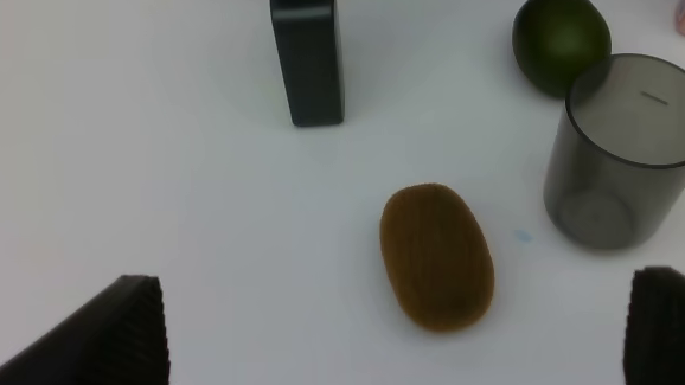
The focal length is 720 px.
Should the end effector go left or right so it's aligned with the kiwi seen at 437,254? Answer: right
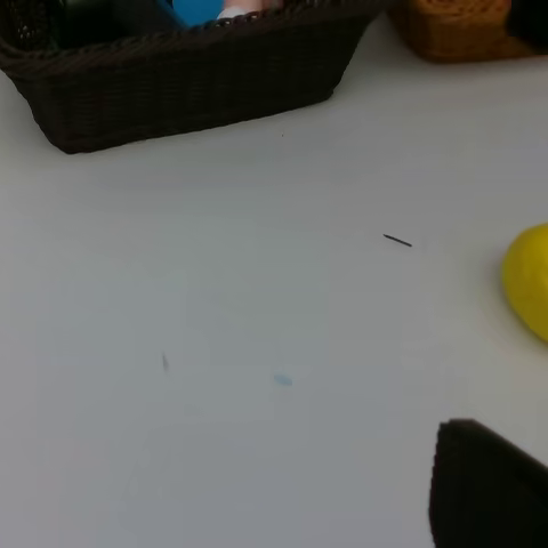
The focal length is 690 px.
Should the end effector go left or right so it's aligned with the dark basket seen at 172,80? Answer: left
